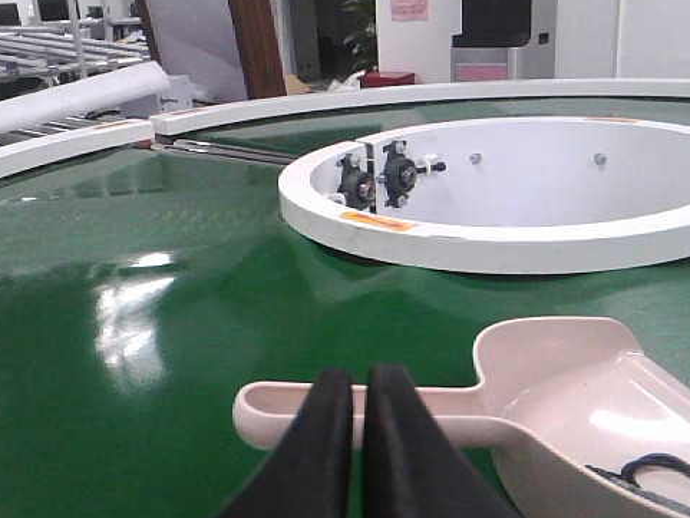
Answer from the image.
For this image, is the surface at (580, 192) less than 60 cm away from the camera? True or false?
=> False.
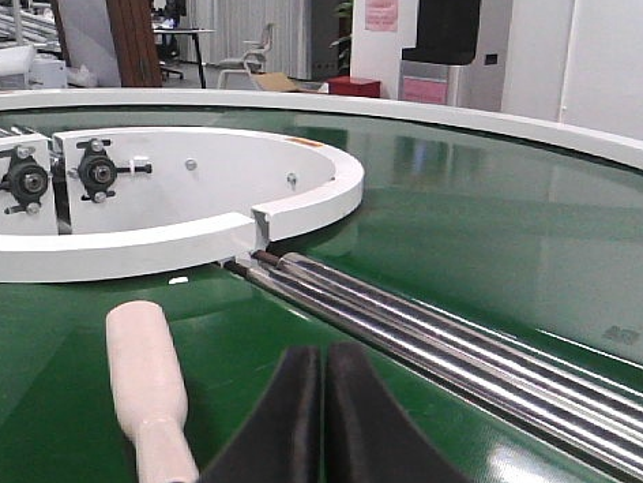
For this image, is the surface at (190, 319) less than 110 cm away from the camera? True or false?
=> True.
